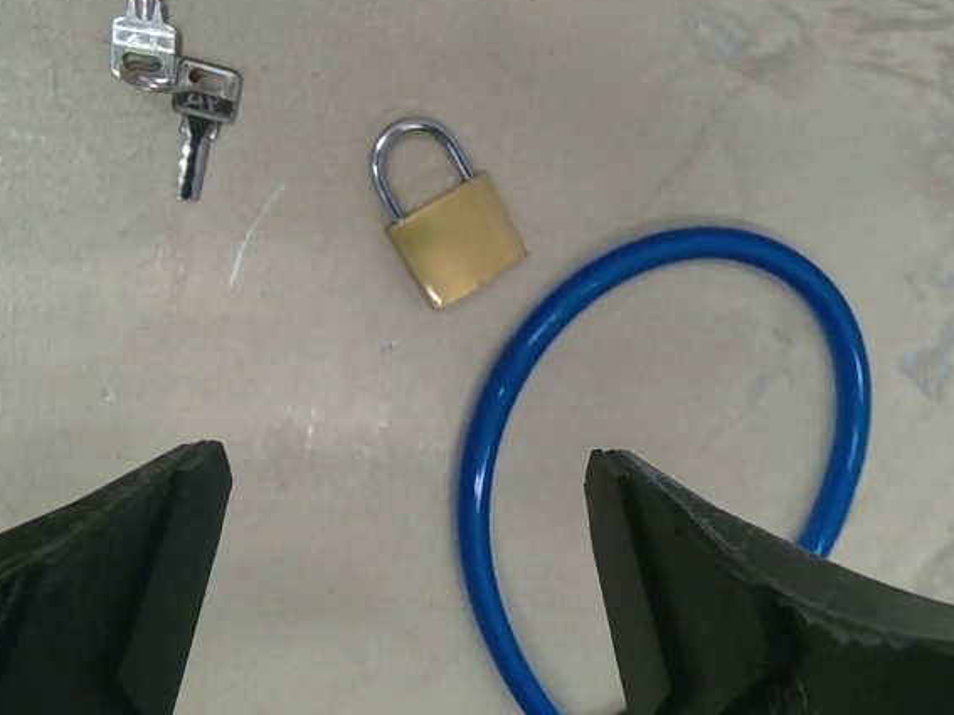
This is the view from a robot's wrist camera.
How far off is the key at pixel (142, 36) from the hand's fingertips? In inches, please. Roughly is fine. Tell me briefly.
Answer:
6 inches.
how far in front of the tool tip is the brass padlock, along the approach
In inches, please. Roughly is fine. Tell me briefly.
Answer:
The brass padlock: 4 inches.
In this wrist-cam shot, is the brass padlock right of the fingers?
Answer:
yes
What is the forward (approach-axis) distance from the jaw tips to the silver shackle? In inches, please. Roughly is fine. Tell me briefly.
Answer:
Looks like 5 inches.
